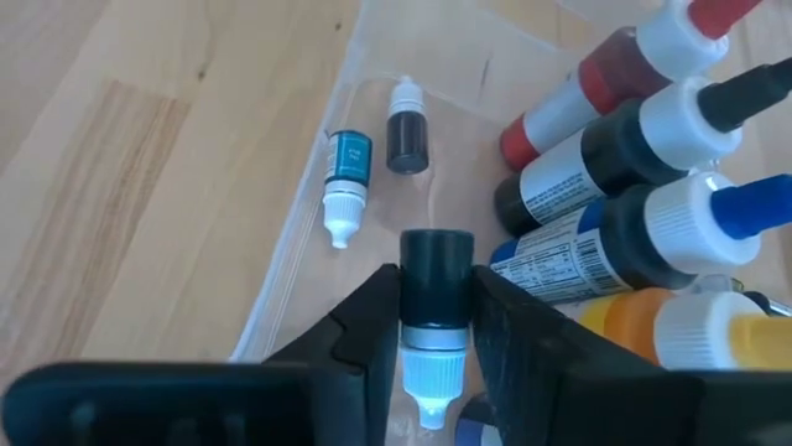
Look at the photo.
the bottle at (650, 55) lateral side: right
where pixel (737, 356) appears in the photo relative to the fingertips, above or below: below
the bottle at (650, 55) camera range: 13.4 centimetres
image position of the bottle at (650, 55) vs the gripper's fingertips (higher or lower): higher
